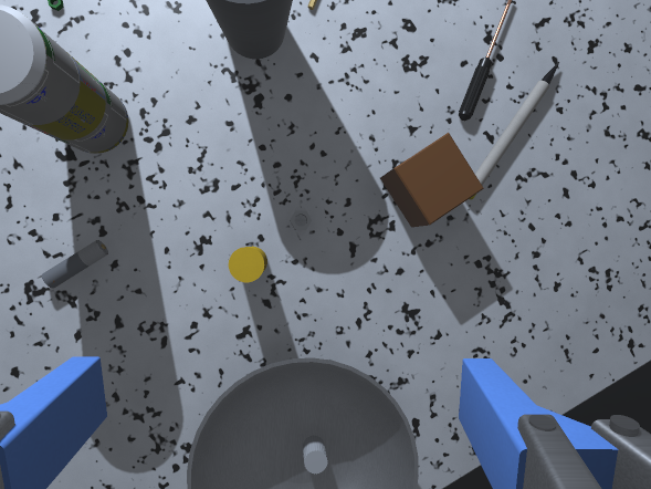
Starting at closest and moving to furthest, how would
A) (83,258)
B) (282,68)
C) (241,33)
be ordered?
(241,33), (83,258), (282,68)

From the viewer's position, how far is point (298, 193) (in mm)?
376

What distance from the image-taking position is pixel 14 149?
1.163ft

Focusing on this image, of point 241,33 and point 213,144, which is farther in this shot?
point 213,144

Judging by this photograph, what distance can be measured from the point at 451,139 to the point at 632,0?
0.242m

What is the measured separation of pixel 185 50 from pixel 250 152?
0.326 ft

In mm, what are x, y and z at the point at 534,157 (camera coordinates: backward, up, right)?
(-396, 77, 186)

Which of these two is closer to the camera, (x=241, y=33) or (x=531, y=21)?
(x=241, y=33)

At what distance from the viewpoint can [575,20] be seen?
399 millimetres

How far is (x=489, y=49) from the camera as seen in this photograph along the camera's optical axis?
1.264ft

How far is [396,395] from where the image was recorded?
1.261 ft

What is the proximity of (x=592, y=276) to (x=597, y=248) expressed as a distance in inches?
1.00

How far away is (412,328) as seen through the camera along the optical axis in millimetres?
386

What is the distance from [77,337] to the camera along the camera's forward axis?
1.179 ft

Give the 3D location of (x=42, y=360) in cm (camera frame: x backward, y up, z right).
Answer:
(-35.7, -9.4, -23.0)

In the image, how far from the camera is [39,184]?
0.356m

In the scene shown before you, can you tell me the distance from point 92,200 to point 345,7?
0.879 ft
